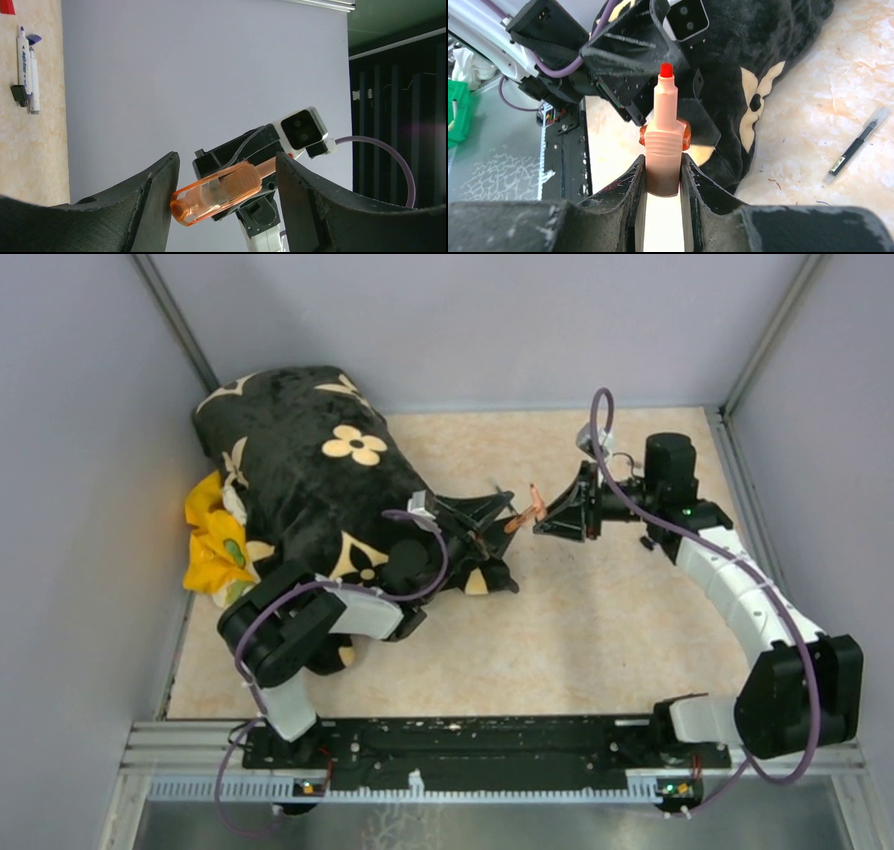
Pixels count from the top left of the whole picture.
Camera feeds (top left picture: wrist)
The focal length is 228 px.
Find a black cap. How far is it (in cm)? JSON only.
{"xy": [19, 95], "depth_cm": 33.8}
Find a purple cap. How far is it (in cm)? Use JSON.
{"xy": [33, 38], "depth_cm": 38.4}
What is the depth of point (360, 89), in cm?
245.3
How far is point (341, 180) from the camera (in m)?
0.853
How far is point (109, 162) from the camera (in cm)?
63.4
